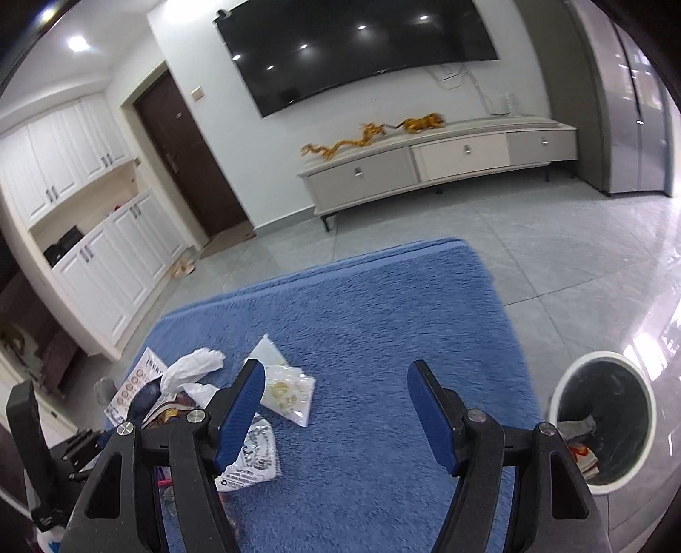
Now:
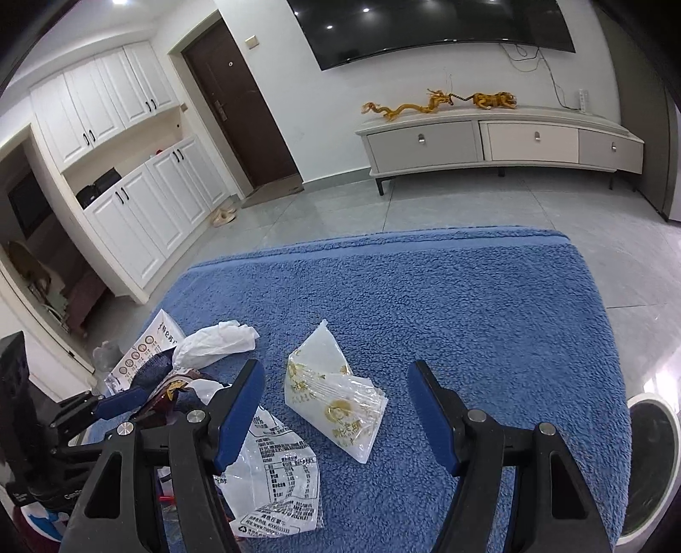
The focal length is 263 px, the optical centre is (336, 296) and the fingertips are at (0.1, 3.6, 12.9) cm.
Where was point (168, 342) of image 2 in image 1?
[155, 373]
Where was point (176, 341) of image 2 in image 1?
[162, 371]
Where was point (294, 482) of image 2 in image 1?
[258, 448]
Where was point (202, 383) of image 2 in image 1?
[197, 391]
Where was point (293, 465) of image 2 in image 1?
[256, 435]
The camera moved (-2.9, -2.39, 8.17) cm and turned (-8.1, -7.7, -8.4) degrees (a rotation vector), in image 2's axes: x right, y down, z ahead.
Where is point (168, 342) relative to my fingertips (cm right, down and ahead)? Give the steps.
Match in image 1: (155, 373)
Lens distortion: too large to triangulate
Estimated depth: about 25.0 cm
Right of the camera: about -19.0 cm
Down from the camera: about 5.3 cm
Offset = (right, down, depth) - fingertips = (-19.0, 5.3, 25.0) - (0.1, 3.6, 12.9) = (-19.1, 1.7, 12.1) cm
Would closing now pinch that exact spot? no
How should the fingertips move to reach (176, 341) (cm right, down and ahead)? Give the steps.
Match in image 1: (162, 371)
Lens distortion: too large to triangulate
Estimated depth: about 24.8 cm
Right of the camera: about -17.6 cm
Down from the camera: about 5.0 cm
Offset = (right, down, depth) - fingertips = (-17.6, 5.0, 24.8) - (0.1, 3.6, 12.9) = (-17.7, 1.4, 11.9) cm
Would closing now pinch that exact spot? no
